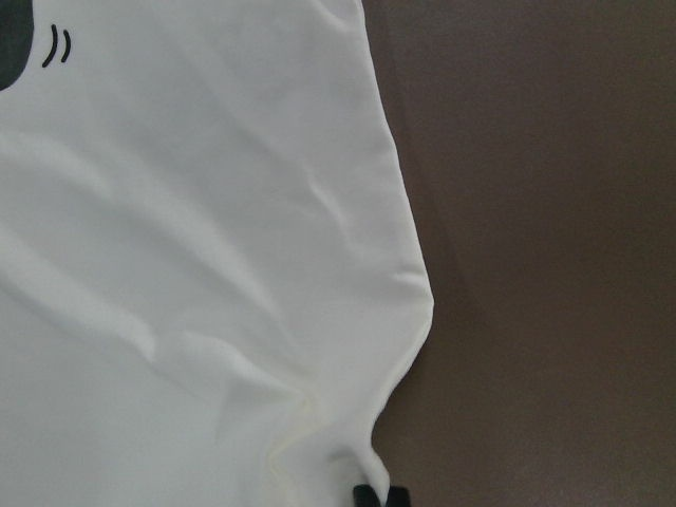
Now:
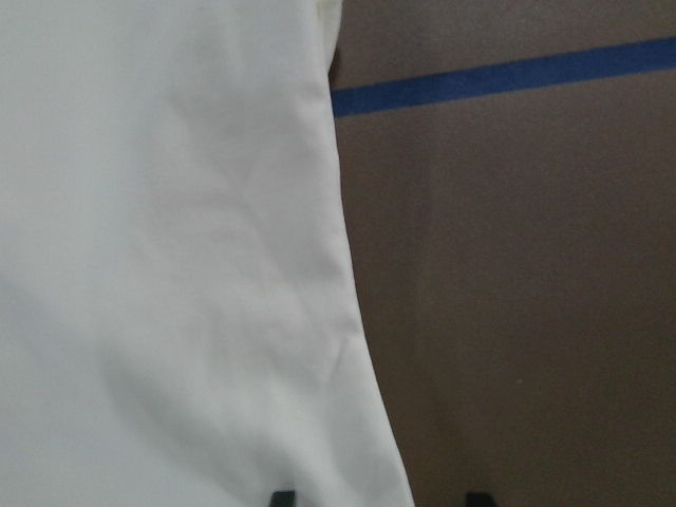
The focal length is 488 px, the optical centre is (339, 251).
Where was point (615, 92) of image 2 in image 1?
out of view
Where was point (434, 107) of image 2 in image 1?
out of view
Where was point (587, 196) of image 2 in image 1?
out of view
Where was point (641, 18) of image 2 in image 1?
out of view
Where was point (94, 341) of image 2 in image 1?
out of view
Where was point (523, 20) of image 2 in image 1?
out of view
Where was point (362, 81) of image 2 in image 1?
out of view
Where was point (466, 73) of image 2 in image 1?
out of view
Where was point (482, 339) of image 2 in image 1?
out of view
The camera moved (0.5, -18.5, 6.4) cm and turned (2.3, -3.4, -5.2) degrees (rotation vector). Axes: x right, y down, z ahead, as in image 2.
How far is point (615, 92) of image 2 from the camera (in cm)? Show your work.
In image 1: out of view, so can't triangulate
Depth by eye ≈ 16.0 cm
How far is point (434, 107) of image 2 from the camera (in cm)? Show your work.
In image 1: out of view, so can't triangulate
Depth by eye ≈ 17.0 cm
